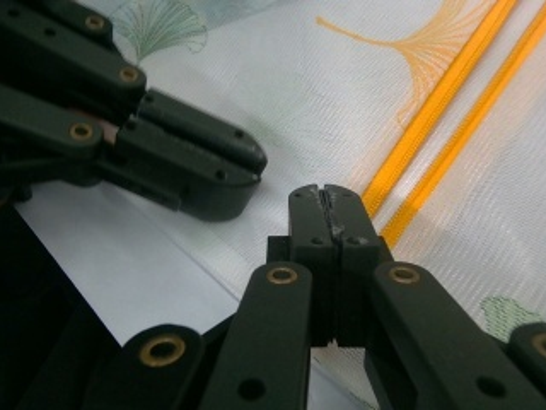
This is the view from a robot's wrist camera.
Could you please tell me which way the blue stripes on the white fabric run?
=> The stripes are actually orange rather than blue, and they run diagonally towards the upper right.
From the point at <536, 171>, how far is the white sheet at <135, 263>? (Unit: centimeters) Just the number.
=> 12.9
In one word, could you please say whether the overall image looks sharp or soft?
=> Soft
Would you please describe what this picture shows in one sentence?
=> Two black robotic grippers are positioned over a white, textured material decorated with orange stripes and leaf patterns, with a plain white surface and a dark area at the lower left.
